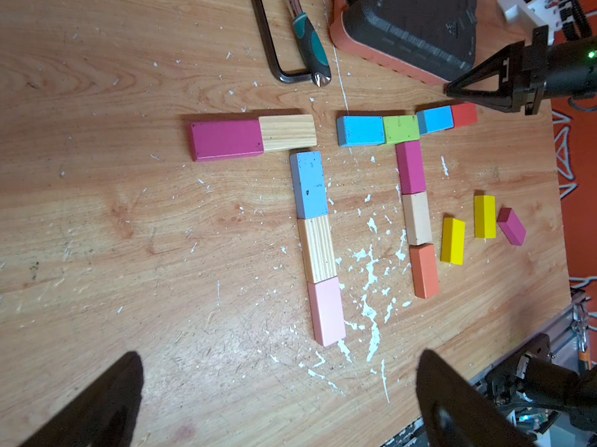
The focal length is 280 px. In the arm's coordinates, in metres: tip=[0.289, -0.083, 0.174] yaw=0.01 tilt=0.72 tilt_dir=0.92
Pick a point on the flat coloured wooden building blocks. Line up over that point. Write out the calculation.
Flat coloured wooden building blocks: at (310, 184)
Spot straight below the gripper: (190, 285)
Gap right in the image ≈ 0.109 m
Gap up in the image ≈ 0.084 m
Image right, in the arm's axes = (cos(yaw), sin(yaw)) = (cos(0.01), sin(0.01)) = (1.000, 0.010)
Image up, in the arm's axes = (-sin(yaw), cos(yaw)) = (-0.010, 1.000)
Move = gap right × image right + gap up × image up = 0.109 × (1.000, 0.010) + 0.084 × (-0.010, 1.000) = (0.108, 0.085) m
New position = tip + move = (0.289, -0.083) + (0.108, 0.085) = (0.397, 0.002) m
Length of the move = √(0.108² + 0.085²) = 0.137 m
Lined up before moving (within 0.02 m)? 0.137 ≥ 0.02, so no
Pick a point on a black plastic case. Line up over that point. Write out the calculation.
Black plastic case: at (409, 20)
Spot straight below the gripper: (190, 285)
Gap right in the image ≈ 0.200 m
Gap up in the image ≈ 0.242 m
Image right, in the arm's axes = (cos(yaw), sin(yaw)) = (cos(0.01), sin(0.01)) = (1.000, 0.010)
Image up, in the arm's axes = (-sin(yaw), cos(yaw)) = (-0.010, 1.000)
Move = gap right × image right + gap up × image up = 0.200 × (1.000, 0.010) + 0.242 × (-0.010, 1.000) = (0.198, 0.244) m
New position = tip + move = (0.289, -0.083) + (0.198, 0.244) = (0.487, 0.161) m
Length of the move = √(0.198² + 0.244²) = 0.314 m
Lined up before moving (within 0.02 m)? 0.314 ≥ 0.02, so no
